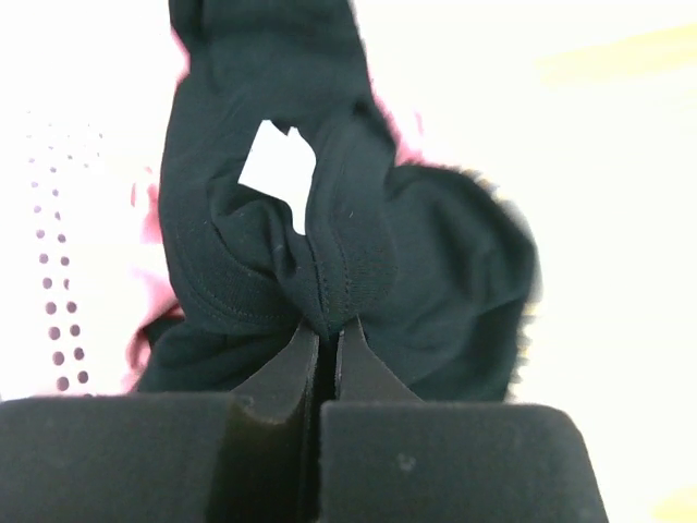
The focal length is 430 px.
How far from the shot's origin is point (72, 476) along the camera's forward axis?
31 millimetres

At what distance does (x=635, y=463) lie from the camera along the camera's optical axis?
276 mm

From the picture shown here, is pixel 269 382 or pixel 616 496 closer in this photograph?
pixel 269 382

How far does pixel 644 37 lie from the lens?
0.966 feet

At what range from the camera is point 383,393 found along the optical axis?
0.079 meters

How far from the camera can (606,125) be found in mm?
288

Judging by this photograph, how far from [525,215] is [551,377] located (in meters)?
0.107

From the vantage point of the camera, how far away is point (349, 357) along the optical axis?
0.323 ft

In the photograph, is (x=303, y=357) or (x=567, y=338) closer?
(x=303, y=357)

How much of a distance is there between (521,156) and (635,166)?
8.1 cm

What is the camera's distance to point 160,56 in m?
0.244

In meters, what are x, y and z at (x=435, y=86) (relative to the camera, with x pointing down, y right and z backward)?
(-0.120, 0.055, -0.282)

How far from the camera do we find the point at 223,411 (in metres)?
0.036

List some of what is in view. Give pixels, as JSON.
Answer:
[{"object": "small white label", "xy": [278, 168]}, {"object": "crumpled black cloth t-shirt", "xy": [359, 251]}]

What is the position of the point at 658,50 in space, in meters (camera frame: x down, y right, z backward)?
(-0.151, 0.214, -0.294)

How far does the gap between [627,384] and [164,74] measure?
0.348m

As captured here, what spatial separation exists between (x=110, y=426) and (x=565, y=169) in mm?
310
